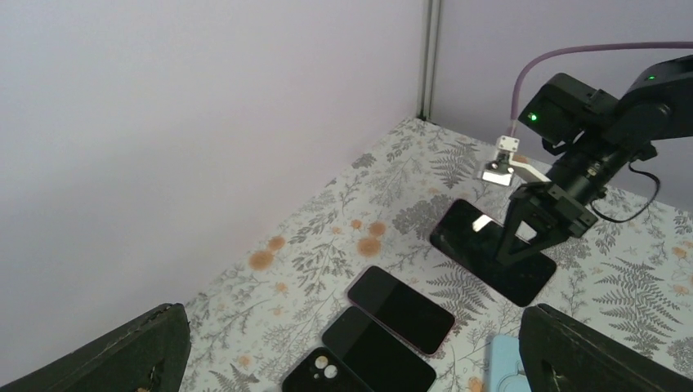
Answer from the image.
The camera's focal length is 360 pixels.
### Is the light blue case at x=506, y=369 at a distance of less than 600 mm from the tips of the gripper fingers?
yes

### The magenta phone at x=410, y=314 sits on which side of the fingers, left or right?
right

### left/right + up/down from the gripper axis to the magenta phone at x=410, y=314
right 3.2 in and down 11.3 in

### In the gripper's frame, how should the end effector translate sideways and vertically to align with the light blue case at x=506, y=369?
right 7.4 in and down 11.9 in

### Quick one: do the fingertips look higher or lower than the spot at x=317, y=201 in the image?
lower

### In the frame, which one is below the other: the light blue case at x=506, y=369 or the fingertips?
the light blue case at x=506, y=369

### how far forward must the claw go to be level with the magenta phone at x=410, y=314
12.0 in

